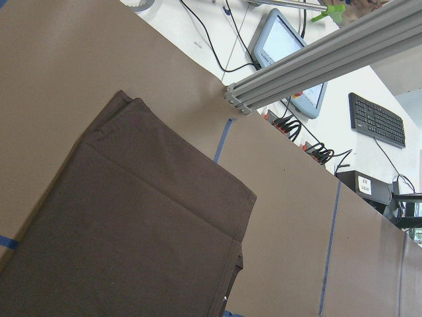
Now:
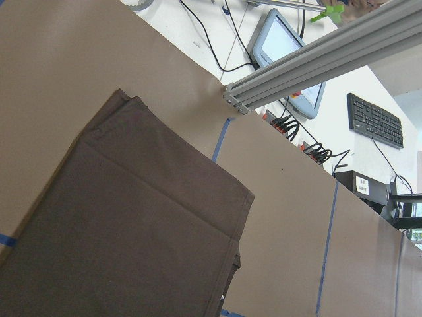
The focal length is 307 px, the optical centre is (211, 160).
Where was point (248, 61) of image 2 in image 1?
[249, 61]
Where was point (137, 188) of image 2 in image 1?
[139, 189]
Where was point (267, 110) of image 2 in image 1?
[269, 110]
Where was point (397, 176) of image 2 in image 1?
[399, 176]
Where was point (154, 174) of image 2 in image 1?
[156, 175]
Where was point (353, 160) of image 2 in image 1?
[355, 159]
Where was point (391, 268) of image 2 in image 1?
[394, 268]
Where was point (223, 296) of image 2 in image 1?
[225, 298]
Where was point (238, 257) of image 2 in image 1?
[240, 258]
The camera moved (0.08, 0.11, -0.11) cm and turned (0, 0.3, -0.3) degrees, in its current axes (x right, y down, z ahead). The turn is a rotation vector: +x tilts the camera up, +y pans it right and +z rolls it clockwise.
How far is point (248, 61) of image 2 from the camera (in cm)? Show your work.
Match in image 1: (249, 61)
Lens distortion: small
Without the rotation = (249, 61) rotated by (0, -0.3, 0.3) degrees = (248, 61)
Shift in x = 248 - 248 = 0 px, too small to triangulate
Depth: about 85.0 cm
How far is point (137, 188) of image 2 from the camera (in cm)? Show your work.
Match in image 1: (139, 189)
Lens distortion: small
Without the rotation = (139, 189) rotated by (0, -0.3, 0.3) degrees = (137, 189)
Shift in y = 189 - 188 = 1 px, too small to triangulate
Depth: about 48.1 cm
